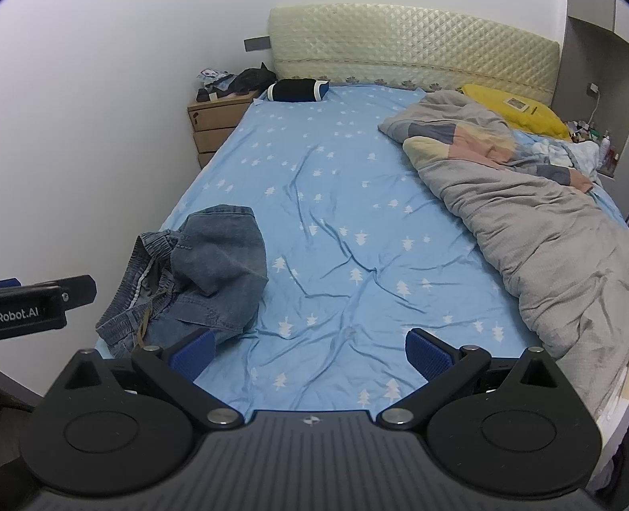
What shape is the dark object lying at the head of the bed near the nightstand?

Roughly cylindrical, like a roll

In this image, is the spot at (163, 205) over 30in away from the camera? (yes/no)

Yes

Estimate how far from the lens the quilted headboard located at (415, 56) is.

I'd say 50.3in.

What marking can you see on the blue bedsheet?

It has small white tree-like or star-like shapes scattered over it.

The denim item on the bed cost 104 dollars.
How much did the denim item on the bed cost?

104 dollars

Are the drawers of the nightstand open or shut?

The nightstand's drawers look shut.

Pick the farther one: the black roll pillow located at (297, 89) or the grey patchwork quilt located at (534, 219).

the black roll pillow

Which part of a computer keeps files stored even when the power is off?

The hard drive or SSD

